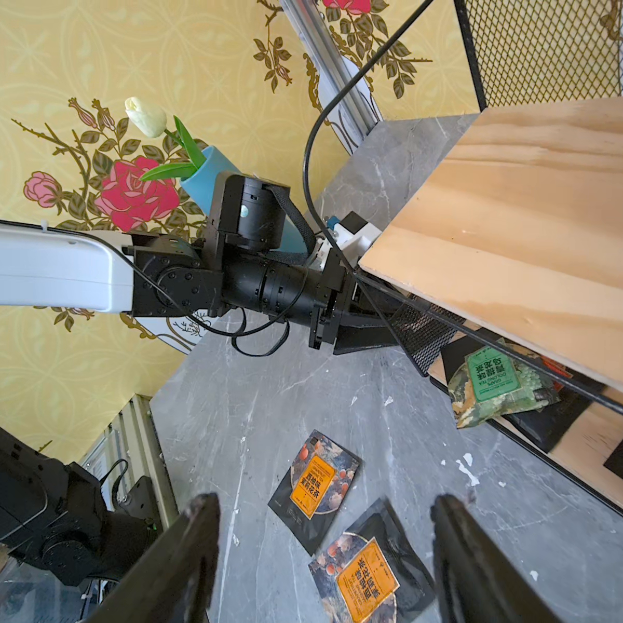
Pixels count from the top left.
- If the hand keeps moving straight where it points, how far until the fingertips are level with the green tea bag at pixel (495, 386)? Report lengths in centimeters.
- About 17.4 centimeters
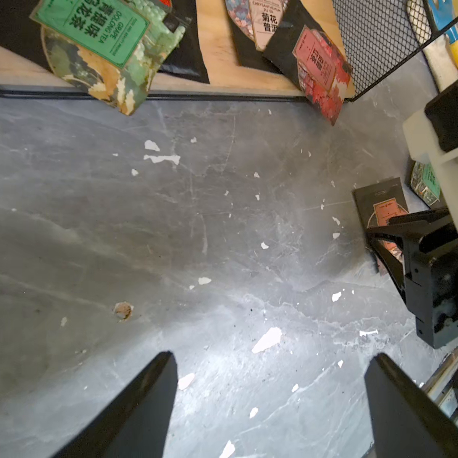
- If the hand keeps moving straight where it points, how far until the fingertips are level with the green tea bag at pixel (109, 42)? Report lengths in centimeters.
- About 11.3 centimeters
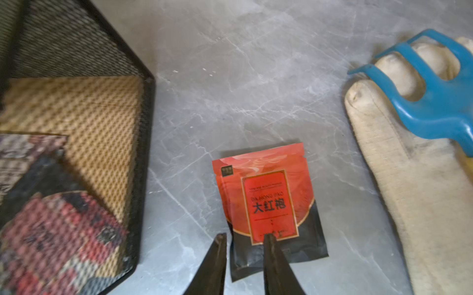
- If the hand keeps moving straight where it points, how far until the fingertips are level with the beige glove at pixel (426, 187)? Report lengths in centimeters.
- About 4.8 centimeters
